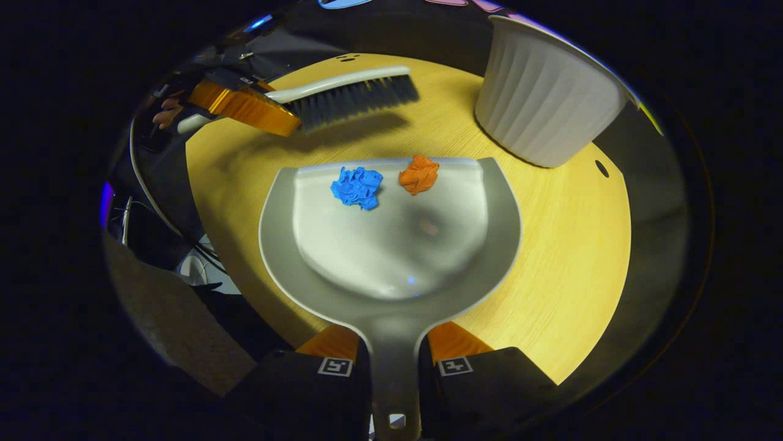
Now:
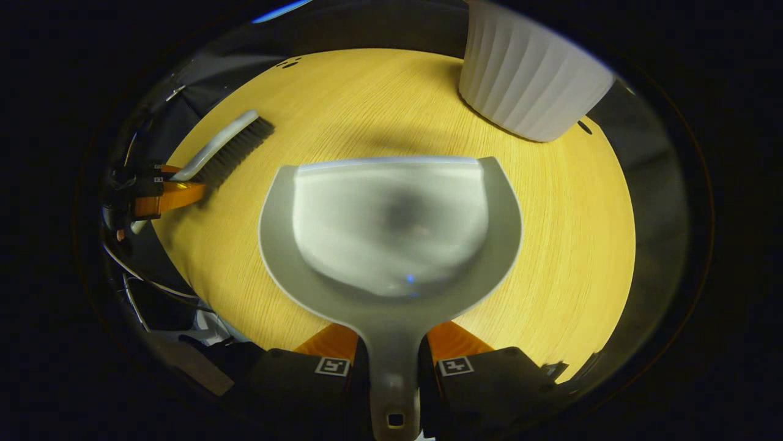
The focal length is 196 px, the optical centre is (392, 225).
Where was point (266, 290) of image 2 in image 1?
hidden
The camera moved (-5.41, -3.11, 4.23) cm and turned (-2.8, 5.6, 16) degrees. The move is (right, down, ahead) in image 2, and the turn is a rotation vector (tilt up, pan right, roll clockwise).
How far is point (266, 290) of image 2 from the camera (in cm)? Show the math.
Same point in image 1: hidden, so can't triangulate
Depth by eye ≈ 13.7 cm
